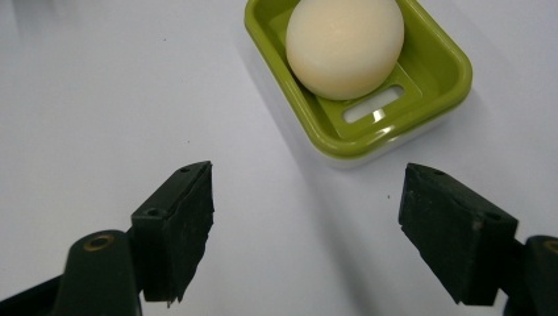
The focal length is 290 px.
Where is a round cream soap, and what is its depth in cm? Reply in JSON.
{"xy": [344, 44], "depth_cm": 15.0}
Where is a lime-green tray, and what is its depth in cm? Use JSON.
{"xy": [433, 71], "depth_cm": 16.6}
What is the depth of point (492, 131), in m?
0.169
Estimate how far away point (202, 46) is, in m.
0.225
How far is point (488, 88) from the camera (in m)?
0.176
